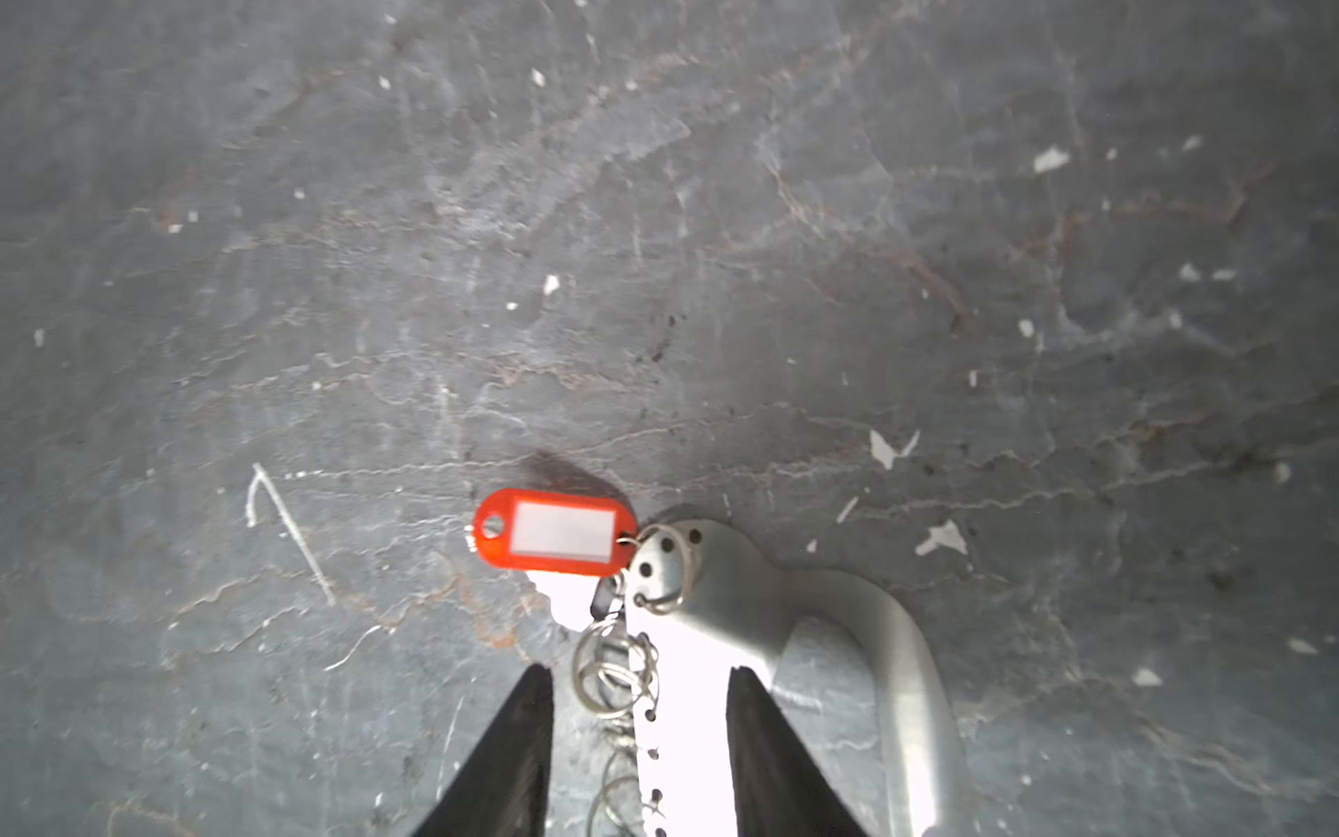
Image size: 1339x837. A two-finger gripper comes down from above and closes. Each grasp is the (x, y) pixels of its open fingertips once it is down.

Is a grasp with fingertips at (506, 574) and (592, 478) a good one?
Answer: No

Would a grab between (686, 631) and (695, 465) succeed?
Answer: No

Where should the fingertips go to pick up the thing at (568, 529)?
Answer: [[552, 604], [563, 453]]

